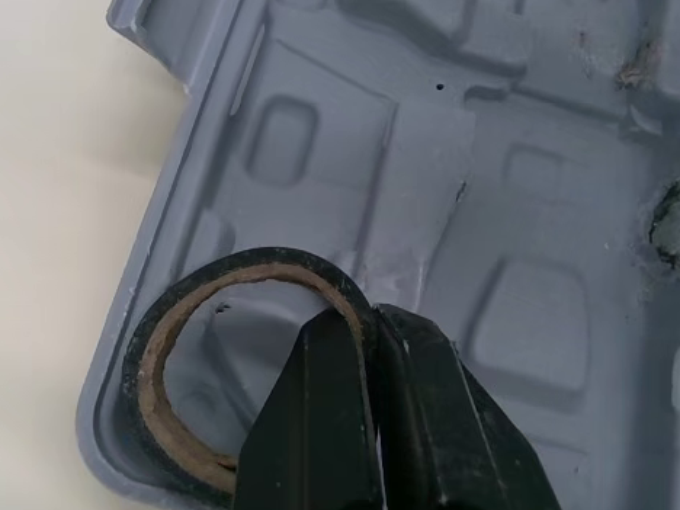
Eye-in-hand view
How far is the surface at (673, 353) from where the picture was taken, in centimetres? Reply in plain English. The distance between the lens and the surface at (673, 353) is 12.5 cm.
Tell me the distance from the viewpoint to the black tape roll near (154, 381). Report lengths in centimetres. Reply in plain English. The camera is separated from the black tape roll near (154, 381) by 9.1 cm.
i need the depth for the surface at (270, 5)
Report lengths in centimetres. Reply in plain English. The distance between the lens and the surface at (270, 5) is 13.9 cm.
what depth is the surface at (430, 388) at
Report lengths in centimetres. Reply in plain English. The distance between the lens and the surface at (430, 388) is 6.9 cm.
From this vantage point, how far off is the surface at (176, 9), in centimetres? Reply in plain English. In this image, the depth of the surface at (176, 9) is roughly 11.6 cm.
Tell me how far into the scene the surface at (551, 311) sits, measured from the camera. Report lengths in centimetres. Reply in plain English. The surface at (551, 311) appears at a camera distance of 12.8 cm.
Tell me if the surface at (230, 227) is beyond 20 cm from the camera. No
